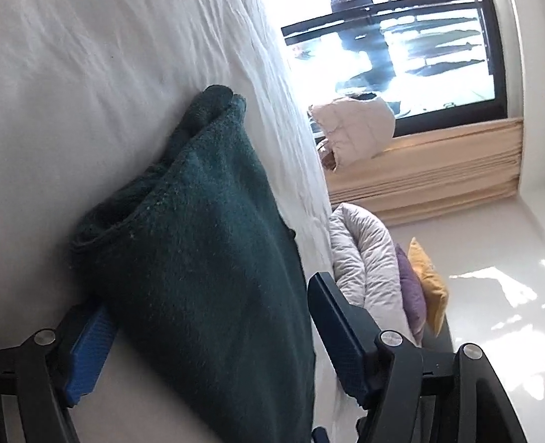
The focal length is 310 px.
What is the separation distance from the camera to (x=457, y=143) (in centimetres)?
196.5

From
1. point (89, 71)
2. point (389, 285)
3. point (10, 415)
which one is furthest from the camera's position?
point (389, 285)

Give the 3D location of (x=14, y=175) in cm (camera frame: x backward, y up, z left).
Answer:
(-9.6, 1.8, 10.7)

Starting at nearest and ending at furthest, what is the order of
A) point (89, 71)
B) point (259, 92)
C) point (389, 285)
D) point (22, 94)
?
point (22, 94)
point (89, 71)
point (259, 92)
point (389, 285)

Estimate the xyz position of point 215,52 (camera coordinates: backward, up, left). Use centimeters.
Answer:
(-34.3, 21.2, 6.6)

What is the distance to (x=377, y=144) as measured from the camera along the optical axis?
187.1 cm

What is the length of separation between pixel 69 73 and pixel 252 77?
397mm

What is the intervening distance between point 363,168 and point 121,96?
2127 millimetres

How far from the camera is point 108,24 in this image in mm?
160

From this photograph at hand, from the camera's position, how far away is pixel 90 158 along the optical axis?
0.142 meters

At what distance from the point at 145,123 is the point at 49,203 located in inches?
4.03

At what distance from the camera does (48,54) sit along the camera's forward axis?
11.2 cm

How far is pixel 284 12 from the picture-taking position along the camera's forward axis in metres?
2.379

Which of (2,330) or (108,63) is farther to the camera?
(108,63)

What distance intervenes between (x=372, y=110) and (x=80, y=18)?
185.5 cm

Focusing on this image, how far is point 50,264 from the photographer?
0.109 meters

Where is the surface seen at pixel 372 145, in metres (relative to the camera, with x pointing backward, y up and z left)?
(-1.874, 0.468, -0.651)

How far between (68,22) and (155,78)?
0.298 feet

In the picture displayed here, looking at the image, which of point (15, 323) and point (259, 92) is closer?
point (15, 323)

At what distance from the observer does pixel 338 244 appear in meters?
1.304

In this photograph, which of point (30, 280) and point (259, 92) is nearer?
point (30, 280)

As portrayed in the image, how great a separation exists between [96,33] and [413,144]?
7.285 ft

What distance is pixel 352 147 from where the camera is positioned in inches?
74.27
